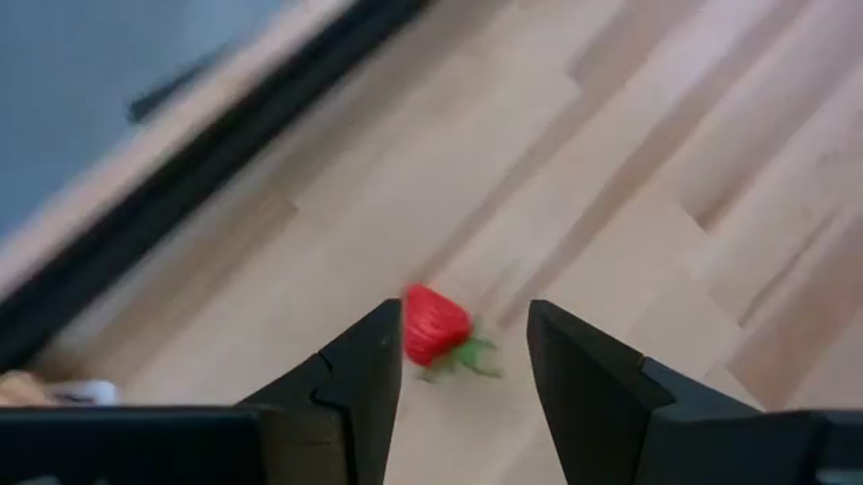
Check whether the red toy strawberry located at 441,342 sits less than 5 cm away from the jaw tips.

nope

